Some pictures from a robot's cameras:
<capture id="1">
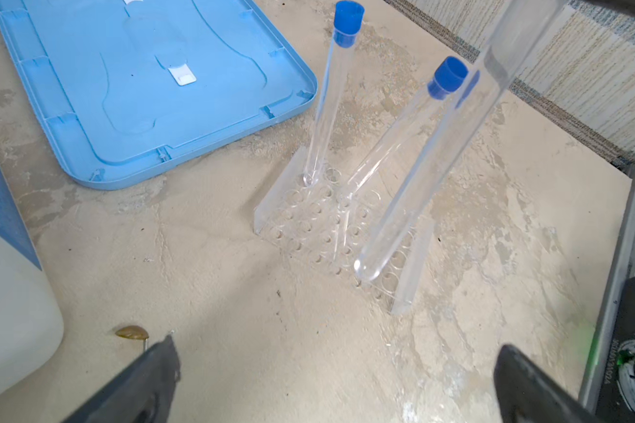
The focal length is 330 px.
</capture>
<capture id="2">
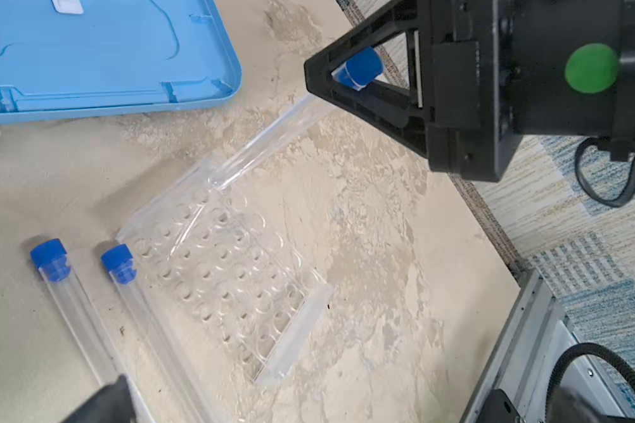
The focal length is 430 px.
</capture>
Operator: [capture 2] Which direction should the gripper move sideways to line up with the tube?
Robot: left
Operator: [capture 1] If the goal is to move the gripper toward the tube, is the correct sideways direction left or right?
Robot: right
